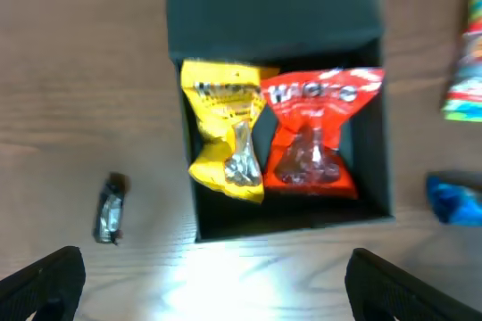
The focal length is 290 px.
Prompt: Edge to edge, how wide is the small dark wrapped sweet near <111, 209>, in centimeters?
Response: Something like 3.0 centimeters.

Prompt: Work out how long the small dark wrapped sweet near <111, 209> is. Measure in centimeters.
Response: Somewhere around 8.7 centimeters.

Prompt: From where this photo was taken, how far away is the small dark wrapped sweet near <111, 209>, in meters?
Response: I'd estimate 0.342 meters.

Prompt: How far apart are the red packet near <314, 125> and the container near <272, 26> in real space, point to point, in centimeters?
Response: Best guess: 10.4 centimeters.

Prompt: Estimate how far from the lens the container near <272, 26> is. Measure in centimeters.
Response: Close to 26.9 centimeters.

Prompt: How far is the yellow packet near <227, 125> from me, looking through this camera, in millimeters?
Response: Close to 289 millimeters.

